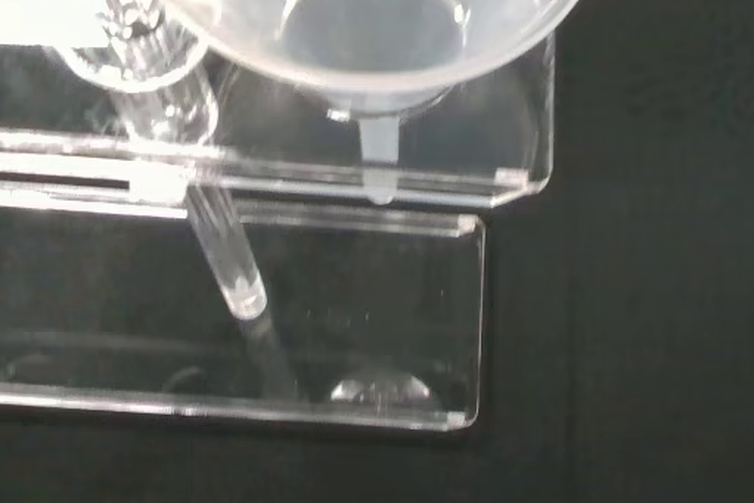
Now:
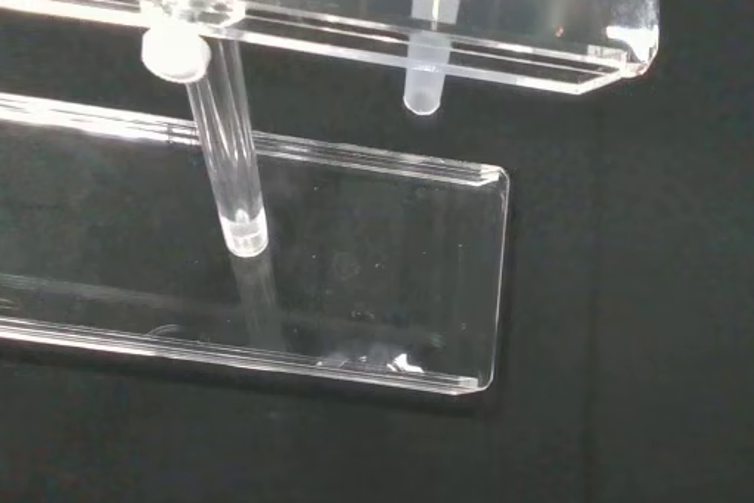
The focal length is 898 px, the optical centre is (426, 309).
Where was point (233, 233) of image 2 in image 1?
[235, 300]
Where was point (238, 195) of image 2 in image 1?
[235, 268]
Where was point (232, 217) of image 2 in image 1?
[232, 286]
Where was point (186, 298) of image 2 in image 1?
[197, 357]
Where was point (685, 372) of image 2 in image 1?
[655, 395]
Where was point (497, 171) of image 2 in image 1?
[474, 221]
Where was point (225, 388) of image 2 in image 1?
[236, 437]
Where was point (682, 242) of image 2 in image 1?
[648, 273]
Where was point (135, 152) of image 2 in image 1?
[144, 228]
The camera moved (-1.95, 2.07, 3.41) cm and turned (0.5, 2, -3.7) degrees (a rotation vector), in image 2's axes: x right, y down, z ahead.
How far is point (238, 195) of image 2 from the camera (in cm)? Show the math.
Match in image 1: (235, 268)
Lens distortion: small
Without the rotation = (235, 268) rotated by (-0.5, -2, 3.7) degrees = (205, 262)
Parallax in y = 262 - 195 = 67 px
Pixels from centre = 262 - 309 = -47 px
Depth = (focal length * move down - pixels from centre * move ahead) / parallax = (898 * 2.07 - (-47) * 3.41) / 67 = (1858.86 - (-160.27)) / 67 = 2019.13 / 67 = 30.1 cm
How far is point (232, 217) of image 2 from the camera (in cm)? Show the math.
Match in image 1: (232, 286)
Lens distortion: small
Without the rotation = (232, 286) rotated by (-0.5, -2, 3.7) degrees = (201, 280)
Parallax in y = 280 - 217 = 63 px
Pixels from centre = 280 - 309 = -29 px
Depth = (focal length * move down - pixels from centre * move ahead) / parallax = (898 * 2.07 - (-29) * 3.41) / 63 = (1858.86 - (-98.89)) / 63 = 1957.75 / 63 = 31.1 cm
